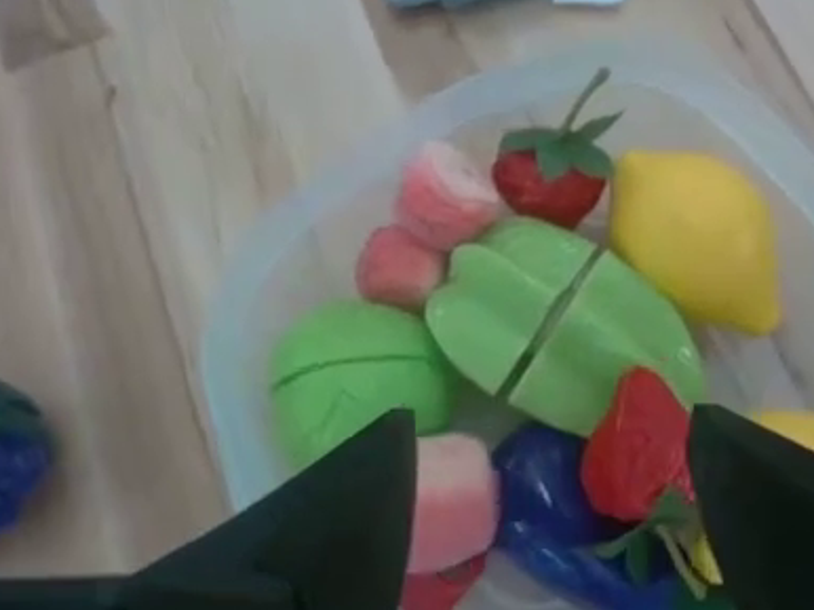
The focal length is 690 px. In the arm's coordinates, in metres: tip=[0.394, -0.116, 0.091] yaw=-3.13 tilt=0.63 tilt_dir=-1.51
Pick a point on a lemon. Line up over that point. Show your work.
Lemon: pixel (699, 237)
Where the gripper would land: (540, 456)
Gap right in the image ≈ 0.043 m
Gap up in the image ≈ 0.056 m
Image right, in the arm's axes = (cos(yaw), sin(yaw)) = (cos(-3.13), sin(-3.13)) = (-1.000, -0.012)
Image up, in the arm's axes = (-sin(yaw), cos(yaw)) = (0.012, -1.000)
Move = gap right × image right + gap up × image up = 0.043 × (-1.000, -0.012) + 0.056 × (0.012, -1.000) = (-0.042, -0.057) m
New position = tip + move = (0.394, -0.116) + (-0.042, -0.057) = (0.352, -0.173) m
Length of the move = √((-0.042)² + (-0.057)²) = 0.071 m
Lined up to begin with (within 0.02 m)? 0.071 ≥ 0.02, so no
